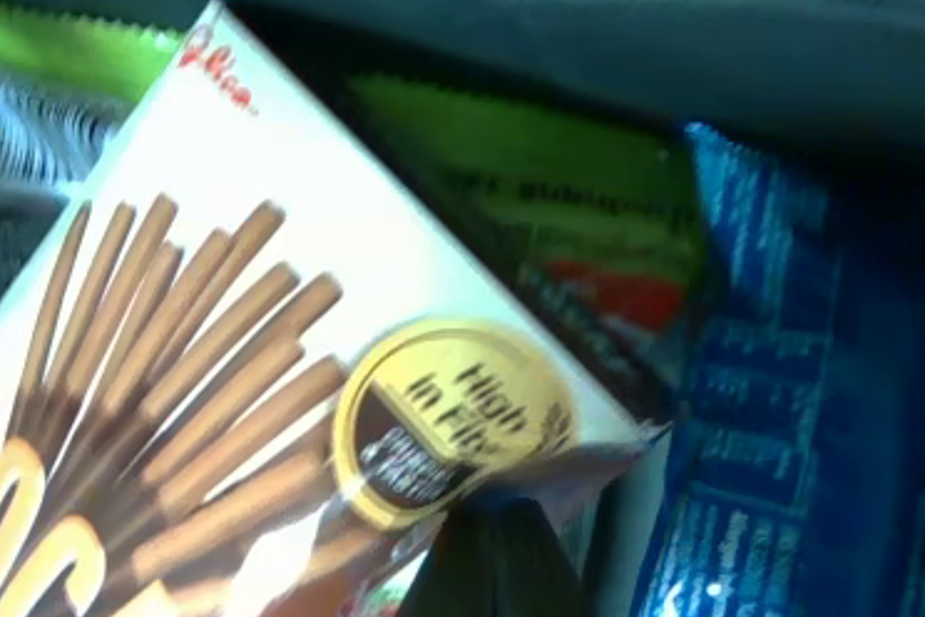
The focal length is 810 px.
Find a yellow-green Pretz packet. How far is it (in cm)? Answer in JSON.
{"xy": [580, 182], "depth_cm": 12.1}
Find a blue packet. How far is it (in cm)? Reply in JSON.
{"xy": [841, 459], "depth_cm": 10.3}
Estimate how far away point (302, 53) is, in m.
0.12
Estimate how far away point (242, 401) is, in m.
0.09
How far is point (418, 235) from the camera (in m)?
0.09
